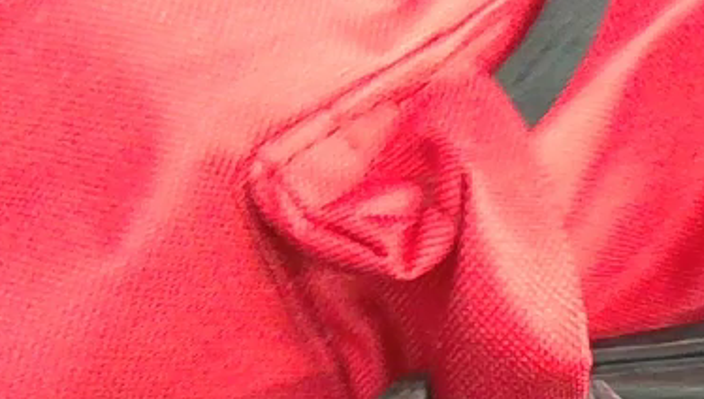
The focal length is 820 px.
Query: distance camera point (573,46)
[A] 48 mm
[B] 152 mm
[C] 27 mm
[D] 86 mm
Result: B
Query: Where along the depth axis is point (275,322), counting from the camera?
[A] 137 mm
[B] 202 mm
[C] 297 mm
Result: A
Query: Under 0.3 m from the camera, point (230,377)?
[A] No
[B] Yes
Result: B
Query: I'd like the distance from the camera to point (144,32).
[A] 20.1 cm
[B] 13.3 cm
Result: B
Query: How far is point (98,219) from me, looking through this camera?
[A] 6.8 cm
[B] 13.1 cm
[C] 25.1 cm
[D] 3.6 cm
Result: B
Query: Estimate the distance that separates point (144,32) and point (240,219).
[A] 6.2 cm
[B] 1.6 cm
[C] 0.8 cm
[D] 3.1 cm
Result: D
